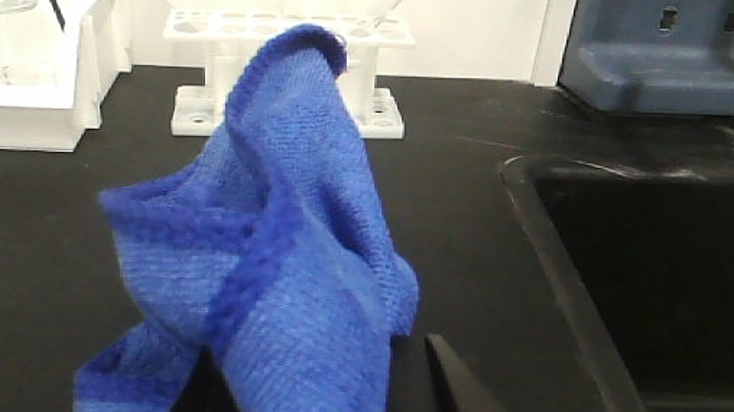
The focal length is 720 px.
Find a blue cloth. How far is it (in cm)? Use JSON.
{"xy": [257, 256], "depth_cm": 10.1}
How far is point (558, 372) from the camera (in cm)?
43.8
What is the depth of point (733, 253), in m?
0.694
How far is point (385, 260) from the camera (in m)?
0.128
